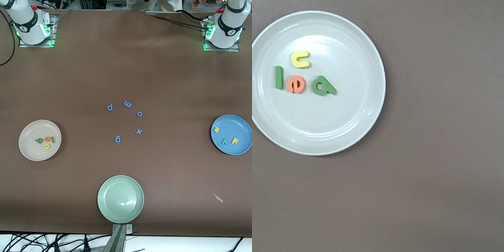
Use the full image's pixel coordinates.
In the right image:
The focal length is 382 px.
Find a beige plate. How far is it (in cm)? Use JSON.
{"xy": [343, 120], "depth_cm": 55.0}
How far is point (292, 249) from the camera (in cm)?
58.5
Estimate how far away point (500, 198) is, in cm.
57.1
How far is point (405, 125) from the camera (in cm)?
55.7
